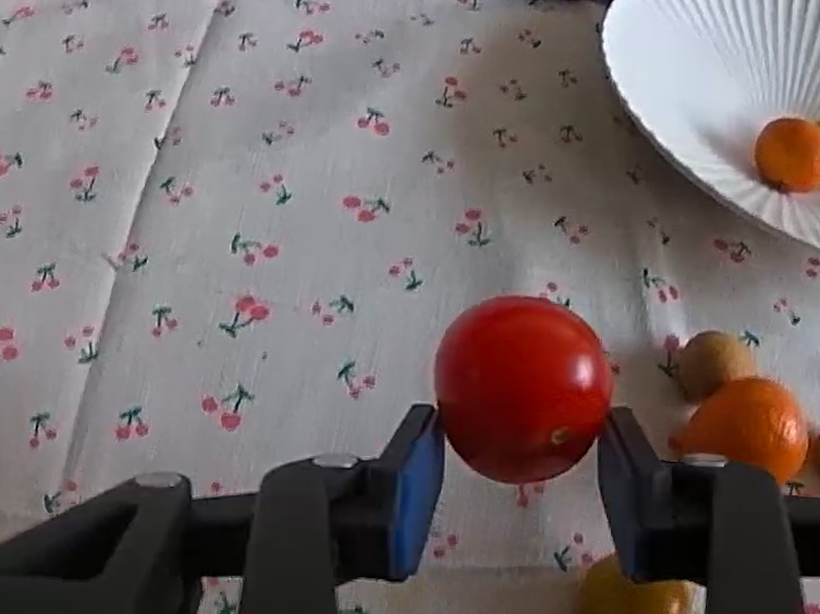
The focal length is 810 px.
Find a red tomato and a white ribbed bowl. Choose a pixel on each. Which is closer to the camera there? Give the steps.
Red tomato: pixel (525, 388), depth ≈ 13.6 cm
White ribbed bowl: pixel (708, 48), depth ≈ 40.5 cm
Depths: 13.6 < 40.5
Closer: red tomato
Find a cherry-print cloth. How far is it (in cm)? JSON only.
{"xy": [98, 211], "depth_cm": 27.7}
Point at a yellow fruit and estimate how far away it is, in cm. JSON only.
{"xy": [632, 603], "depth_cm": 20.4}
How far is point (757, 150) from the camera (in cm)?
35.5
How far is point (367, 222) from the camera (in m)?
0.306
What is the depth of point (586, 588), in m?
0.213
